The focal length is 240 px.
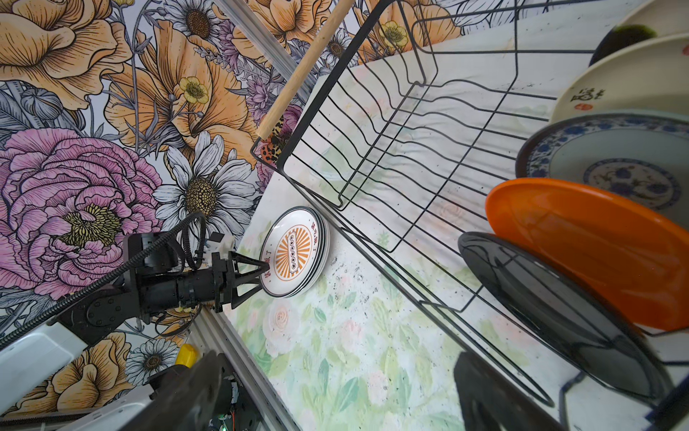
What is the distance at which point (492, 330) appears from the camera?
27.5cm

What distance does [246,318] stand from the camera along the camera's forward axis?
56.6 centimetres

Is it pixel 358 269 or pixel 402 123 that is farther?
pixel 402 123

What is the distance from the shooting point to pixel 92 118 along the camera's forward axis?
504mm

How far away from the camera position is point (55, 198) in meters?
0.493

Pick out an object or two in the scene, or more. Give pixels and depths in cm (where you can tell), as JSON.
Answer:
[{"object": "blue-patterned plate", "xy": [614, 156], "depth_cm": 18.6}, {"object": "black plate", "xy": [559, 310]}, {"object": "orange plate", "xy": [596, 253], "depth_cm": 19.4}]

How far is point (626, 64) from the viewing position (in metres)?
0.182

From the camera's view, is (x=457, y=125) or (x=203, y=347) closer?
(x=457, y=125)

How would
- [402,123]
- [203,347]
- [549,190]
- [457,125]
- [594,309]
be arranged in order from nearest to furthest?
[594,309]
[549,190]
[457,125]
[402,123]
[203,347]

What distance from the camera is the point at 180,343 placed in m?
0.719

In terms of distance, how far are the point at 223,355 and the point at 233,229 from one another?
1.106 feet

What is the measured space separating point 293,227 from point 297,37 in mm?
494

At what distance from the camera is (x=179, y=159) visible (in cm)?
62.0

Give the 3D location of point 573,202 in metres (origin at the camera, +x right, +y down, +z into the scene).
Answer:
(0.165, -0.017, 0.169)

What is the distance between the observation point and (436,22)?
45.6cm

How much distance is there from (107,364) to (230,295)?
1.559 ft

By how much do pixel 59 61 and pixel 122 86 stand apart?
0.090m

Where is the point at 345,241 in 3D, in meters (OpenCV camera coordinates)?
(0.015, 0.025, 0.456)
